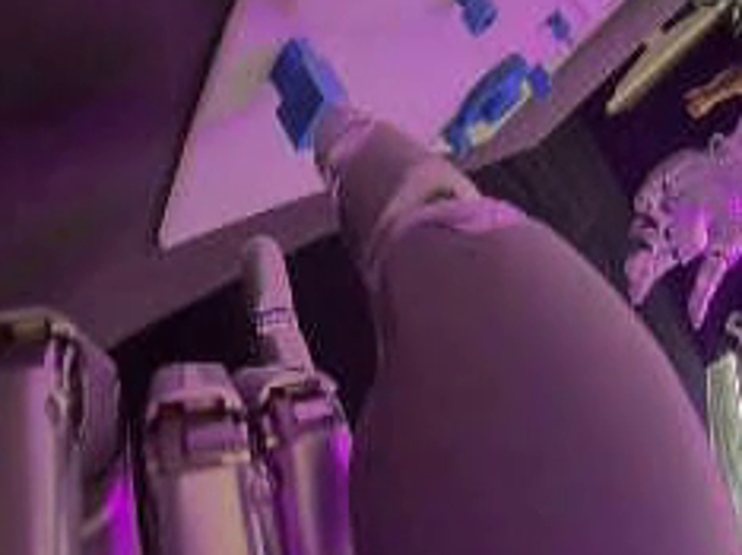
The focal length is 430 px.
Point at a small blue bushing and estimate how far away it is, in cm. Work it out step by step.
Position in the image: (302, 77)
Edges: (277, 115), (329, 63)
Size in pixels = √((329 - 277)² + (115 - 63)²) = 74 px
Actual size ≈ 2.2 cm
Depth = focal length · actual size / size in pixels = 430 · 2.2 / 74 = 12.8 cm
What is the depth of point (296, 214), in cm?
28.2
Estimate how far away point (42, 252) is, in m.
0.126
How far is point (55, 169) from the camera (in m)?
0.106
